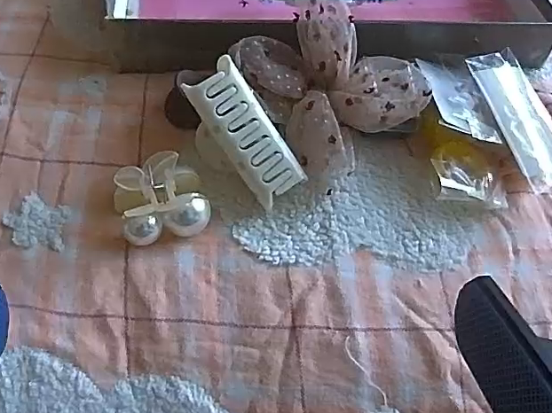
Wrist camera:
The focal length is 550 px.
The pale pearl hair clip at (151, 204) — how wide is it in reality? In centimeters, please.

4.0 centimeters

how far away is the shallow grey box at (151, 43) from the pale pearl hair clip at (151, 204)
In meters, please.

0.106 meters

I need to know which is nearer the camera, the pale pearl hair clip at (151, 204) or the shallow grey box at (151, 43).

the pale pearl hair clip

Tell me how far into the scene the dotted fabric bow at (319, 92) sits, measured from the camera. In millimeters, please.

281 millimeters

